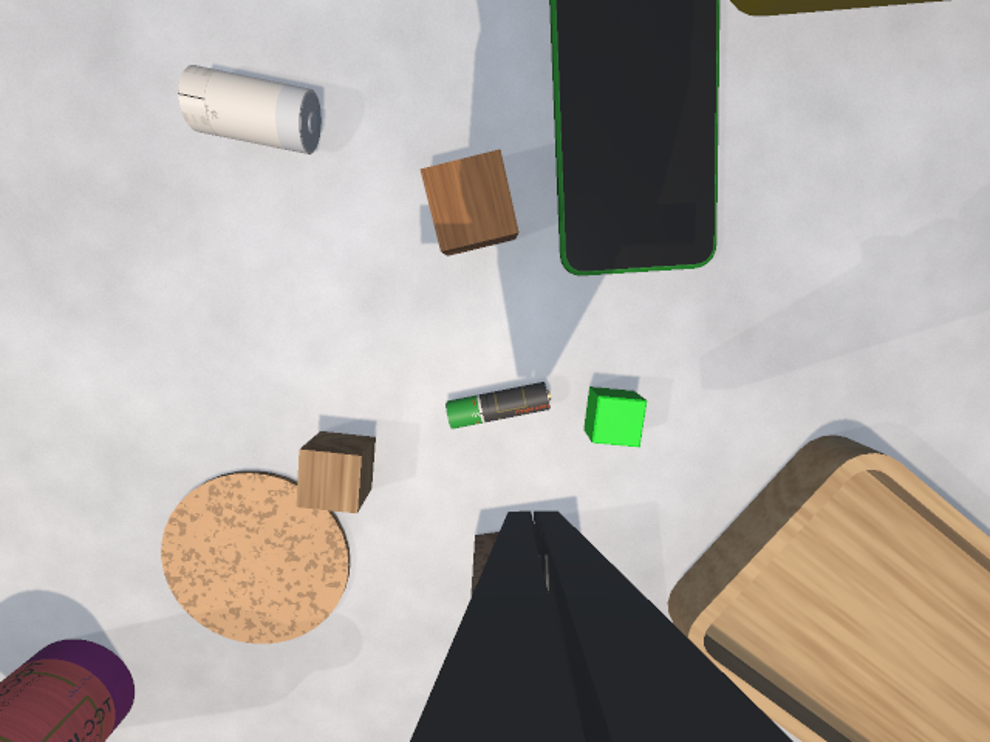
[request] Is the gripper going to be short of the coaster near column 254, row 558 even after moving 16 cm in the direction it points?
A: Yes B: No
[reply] B
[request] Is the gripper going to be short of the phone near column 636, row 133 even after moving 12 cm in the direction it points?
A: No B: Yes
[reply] A
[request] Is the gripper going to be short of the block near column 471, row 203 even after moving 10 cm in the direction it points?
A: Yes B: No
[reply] B
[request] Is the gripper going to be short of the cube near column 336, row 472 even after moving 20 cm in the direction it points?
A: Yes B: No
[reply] B
